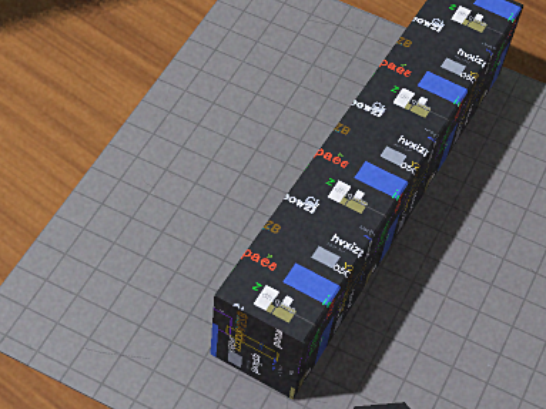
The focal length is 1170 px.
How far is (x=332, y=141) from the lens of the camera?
453 millimetres

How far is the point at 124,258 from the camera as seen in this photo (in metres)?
0.47

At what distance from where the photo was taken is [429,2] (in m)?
0.50

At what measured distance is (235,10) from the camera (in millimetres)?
553

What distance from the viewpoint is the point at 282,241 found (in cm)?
42.5

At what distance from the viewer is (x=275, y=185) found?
19.50 inches

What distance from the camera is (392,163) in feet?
1.48
